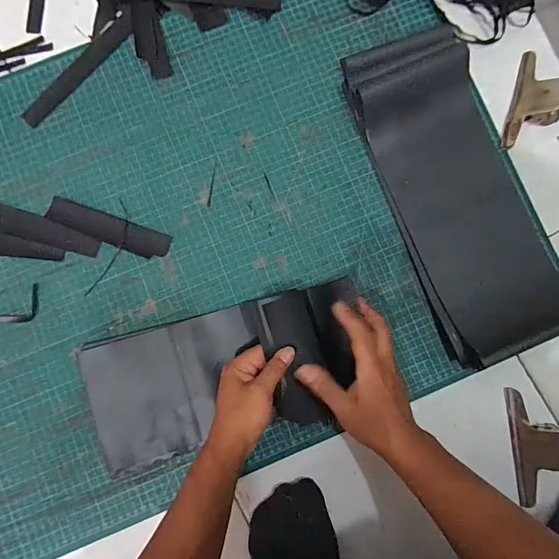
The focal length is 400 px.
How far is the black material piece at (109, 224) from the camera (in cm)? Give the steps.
Opposite edges: (49, 208), (168, 251)
Physical size ≈ 16.4 cm
Apparent size = √((168 − 49)² + (251 − 208)²) = 127 px
Distance = focal length × physical size ÷ apparent size = 400 × 16.4 ÷ 127 = 51.7 cm
